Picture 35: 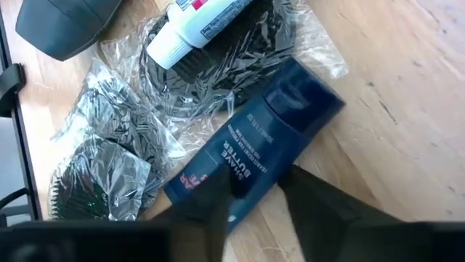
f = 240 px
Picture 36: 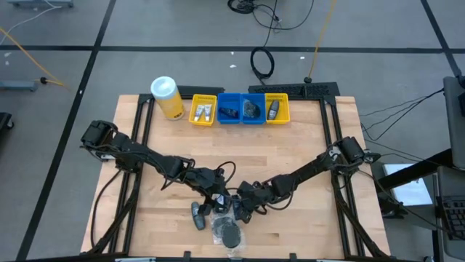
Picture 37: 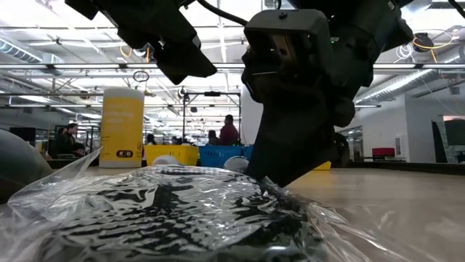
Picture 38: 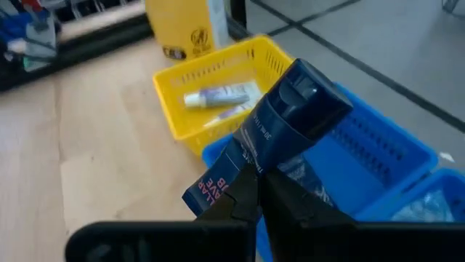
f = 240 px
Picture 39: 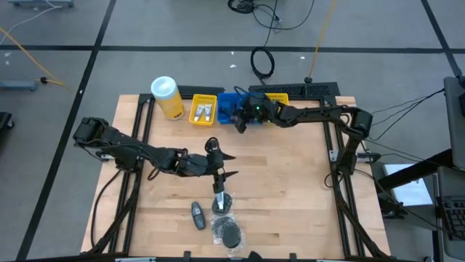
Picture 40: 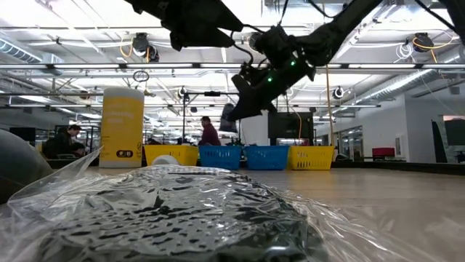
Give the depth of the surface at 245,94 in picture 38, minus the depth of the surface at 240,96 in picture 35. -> 19.2 centimeters.
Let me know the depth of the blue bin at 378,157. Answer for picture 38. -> Around 21.5 centimeters.
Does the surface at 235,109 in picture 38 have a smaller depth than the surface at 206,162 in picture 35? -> No.
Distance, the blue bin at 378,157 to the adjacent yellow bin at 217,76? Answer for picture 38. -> Around 20.4 centimeters.
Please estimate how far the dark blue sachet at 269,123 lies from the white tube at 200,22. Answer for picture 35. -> Around 5.8 centimeters.
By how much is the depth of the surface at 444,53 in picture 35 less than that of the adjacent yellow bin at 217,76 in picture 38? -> 22.4 centimeters.
